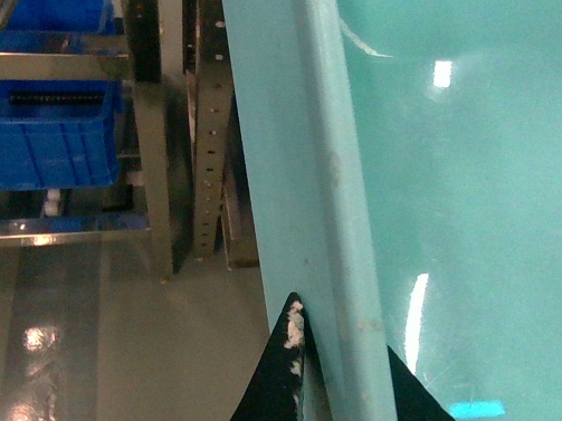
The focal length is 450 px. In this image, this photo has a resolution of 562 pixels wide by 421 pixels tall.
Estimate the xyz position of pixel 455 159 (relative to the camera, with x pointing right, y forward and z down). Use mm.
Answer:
(65, 169, -19)

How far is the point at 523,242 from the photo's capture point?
0.171 m

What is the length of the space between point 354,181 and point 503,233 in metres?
0.129

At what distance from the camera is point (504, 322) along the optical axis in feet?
0.531

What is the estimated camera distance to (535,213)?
17.4 centimetres

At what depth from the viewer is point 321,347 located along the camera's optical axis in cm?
7.8

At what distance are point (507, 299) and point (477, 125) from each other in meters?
0.066

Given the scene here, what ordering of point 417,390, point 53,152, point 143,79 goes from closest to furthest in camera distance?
point 417,390 → point 143,79 → point 53,152

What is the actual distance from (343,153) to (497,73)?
0.151 meters

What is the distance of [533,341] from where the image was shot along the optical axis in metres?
0.163

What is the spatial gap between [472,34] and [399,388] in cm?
15.9

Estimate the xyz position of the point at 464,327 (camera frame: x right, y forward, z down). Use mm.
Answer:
(63, 157, 41)

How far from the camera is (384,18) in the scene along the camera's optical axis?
170 millimetres

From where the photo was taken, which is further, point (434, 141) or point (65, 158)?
point (65, 158)

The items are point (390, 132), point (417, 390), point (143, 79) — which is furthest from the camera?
point (143, 79)

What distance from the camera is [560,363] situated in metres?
0.163

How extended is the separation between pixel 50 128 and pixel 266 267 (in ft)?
2.349

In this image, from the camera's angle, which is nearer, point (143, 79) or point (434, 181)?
point (434, 181)

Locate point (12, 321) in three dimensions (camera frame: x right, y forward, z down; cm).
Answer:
(-55.7, 92.0, 23.0)

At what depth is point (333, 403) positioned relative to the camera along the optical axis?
7.6 cm

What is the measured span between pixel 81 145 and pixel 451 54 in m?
0.716

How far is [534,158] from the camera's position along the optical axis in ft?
0.585
